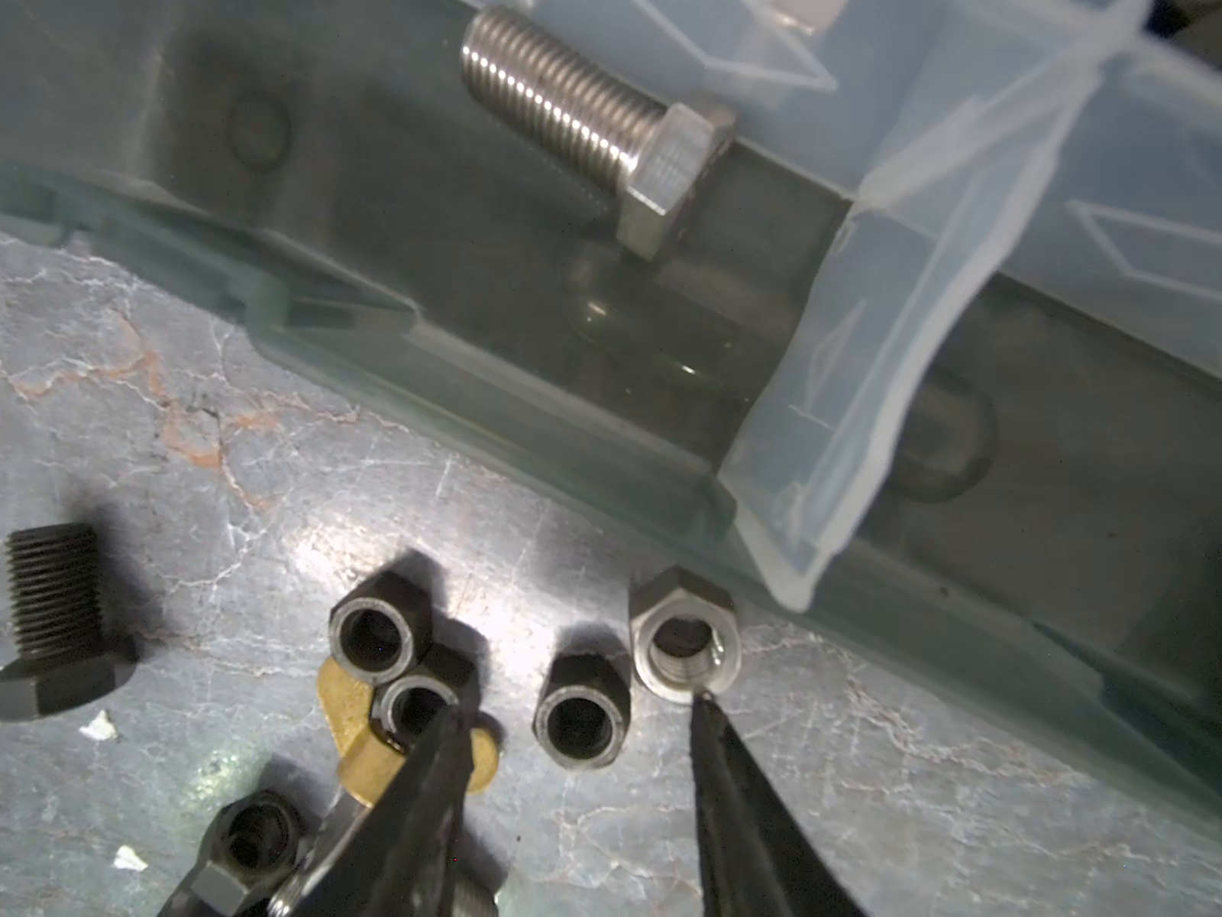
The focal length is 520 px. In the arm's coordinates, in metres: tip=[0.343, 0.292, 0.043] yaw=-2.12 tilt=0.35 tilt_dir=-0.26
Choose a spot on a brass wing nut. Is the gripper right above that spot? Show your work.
Brass wing nut: at (371, 763)
Where the gripper would land: (597, 667)
Error right in the picture: about -0.052 m
Error up in the picture: about -0.022 m
Picture right, in the arm's axes = (cos(yaw), sin(yaw)) = (cos(-2.12), sin(-2.12)) = (-0.522, -0.853)
Picture up, in the arm's axes = (-sin(yaw), cos(yaw)) = (0.853, -0.522)
Move = error right * picture right + error up * picture up = -0.052 * (-0.522, -0.853) + (-0.022) * (0.853, -0.522) = (0.008, 0.056) m
Target = tip + move = (0.343, 0.292) + (0.008, 0.056) = (0.351, 0.348) m
Distance to move = sqrt(0.008^2 + 0.056^2) = 0.057 m
Lined up (within 0.02 m)? 0.057 >= 0.02, so no
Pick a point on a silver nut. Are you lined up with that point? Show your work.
Silver nut: at (682, 647)
Where the gripper would land: (597, 667)
Error right in the picture: about 0.020 m
Error up in the picture: about 0.002 m
Picture right, in the arm's axes = (cos(yaw), sin(yaw)) = (cos(-2.12), sin(-2.12)) = (-0.522, -0.853)
Picture up, in the arm's axes = (-sin(yaw), cos(yaw)) = (0.853, -0.522)
Move = error right * picture right + error up * picture up = 0.020 * (-0.522, -0.853) + 0.002 * (0.853, -0.522) = (-0.009, -0.018) m
Target = tip + move = (0.343, 0.292) + (-0.009, -0.018) = (0.334, 0.274) m
Distance to move = sqrt((-0.009)^2 + (-0.018)^2) = 0.02012 m
Lined up (within 0.02 m)? 0.02012 >= 0.02, so no
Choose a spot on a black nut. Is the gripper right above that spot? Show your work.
Black nut: at (581, 719)
Where the gripper would land: (597, 667)
Error right in the picture: about -0.004 m
Error up in the picture: about -0.014 m
Picture right, in the arm's axes = (cos(yaw), sin(yaw)) = (cos(-2.12), sin(-2.12)) = (-0.522, -0.853)
Picture up, in the arm's axes = (-sin(yaw), cos(yaw)) = (0.853, -0.522)
Move = error right * picture right + error up * picture up = -0.004 * (-0.522, -0.853) + (-0.014) * (0.853, -0.522) = (-0.010, 0.011) m
Target = tip + move = (0.343, 0.292) + (-0.010, 0.011) = (0.333, 0.303) m
Distance to move = sqrt((-0.010)^2 + 0.011^2) = 0.015 m
Lined up (within 0.02 m)? 0.015 < 0.02, so yes
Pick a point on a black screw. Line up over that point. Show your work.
Black screw: at (54, 626)
Where the gripper would land: (597, 667)
Error right in the picture: about -0.130 m
Error up in the picture: about 0.006 m
Picture right, in the arm's axes = (cos(yaw), sin(yaw)) = (cos(-2.12), sin(-2.12)) = (-0.522, -0.853)
Picture up, in the arm's axes = (-sin(yaw), cos(yaw)) = (0.853, -0.522)
Move = error right * picture right + error up * picture up = -0.130 * (-0.522, -0.853) + 0.006 * (0.853, -0.522) = (0.073, 0.108) m
Target = tip + move = (0.343, 0.292) + (0.073, 0.108) = (0.416, 0.400) m
Distance to move = sqrt(0.073^2 + 0.108^2) = 0.130 m
Lined up to begin with (within 0.02 m)? 0.130 >= 0.02, so no
